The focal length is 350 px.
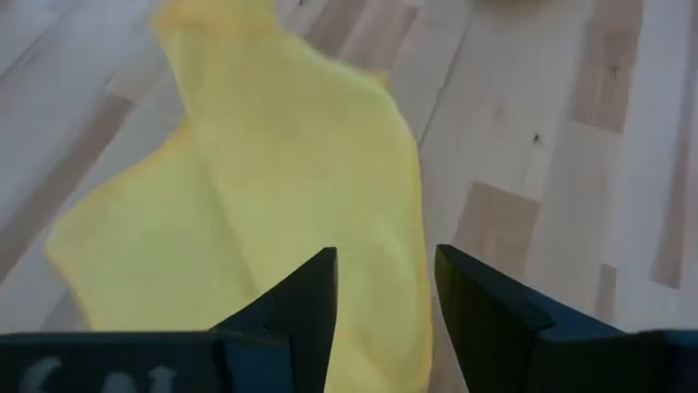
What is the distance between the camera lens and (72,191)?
9.97 inches

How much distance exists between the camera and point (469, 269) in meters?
0.086

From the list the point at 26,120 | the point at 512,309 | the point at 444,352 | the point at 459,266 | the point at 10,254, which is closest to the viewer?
the point at 512,309

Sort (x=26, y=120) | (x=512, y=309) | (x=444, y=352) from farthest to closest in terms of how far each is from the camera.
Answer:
(x=26, y=120), (x=444, y=352), (x=512, y=309)

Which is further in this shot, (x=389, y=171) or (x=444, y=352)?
(x=389, y=171)

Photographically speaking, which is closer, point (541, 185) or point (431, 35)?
point (541, 185)

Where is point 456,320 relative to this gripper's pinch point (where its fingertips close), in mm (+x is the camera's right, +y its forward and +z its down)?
(16, -20, 11)

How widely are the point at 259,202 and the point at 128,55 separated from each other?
0.191 meters

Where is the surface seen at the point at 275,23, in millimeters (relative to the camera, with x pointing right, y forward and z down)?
(-66, 302, -152)

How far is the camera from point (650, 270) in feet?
0.705

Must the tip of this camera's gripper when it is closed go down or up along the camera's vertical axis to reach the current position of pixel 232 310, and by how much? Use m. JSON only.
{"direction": "down", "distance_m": 0.049}

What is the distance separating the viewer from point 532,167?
0.245 m

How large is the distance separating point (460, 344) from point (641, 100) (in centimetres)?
28.1

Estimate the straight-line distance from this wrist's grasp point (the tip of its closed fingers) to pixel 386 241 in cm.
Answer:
11.7

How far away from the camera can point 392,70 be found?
11.12 inches

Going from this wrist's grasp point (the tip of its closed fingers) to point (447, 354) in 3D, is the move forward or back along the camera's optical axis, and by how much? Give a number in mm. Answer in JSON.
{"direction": "forward", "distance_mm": 93}

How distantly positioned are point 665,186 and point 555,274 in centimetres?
10.4

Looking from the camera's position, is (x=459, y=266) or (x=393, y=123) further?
(x=393, y=123)

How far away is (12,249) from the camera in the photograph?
23.8 centimetres

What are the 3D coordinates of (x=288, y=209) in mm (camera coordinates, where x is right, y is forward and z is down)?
(-43, 239, 6)

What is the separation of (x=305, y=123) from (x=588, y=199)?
0.201 m

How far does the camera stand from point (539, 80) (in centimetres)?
27.3

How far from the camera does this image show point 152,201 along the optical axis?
9.75 inches

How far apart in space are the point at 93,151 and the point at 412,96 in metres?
0.247

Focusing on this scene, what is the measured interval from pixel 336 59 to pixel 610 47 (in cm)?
22.2

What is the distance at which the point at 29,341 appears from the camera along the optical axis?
0.035m

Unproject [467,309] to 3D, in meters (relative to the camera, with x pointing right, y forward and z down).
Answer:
(0.027, 0.082, 0.025)
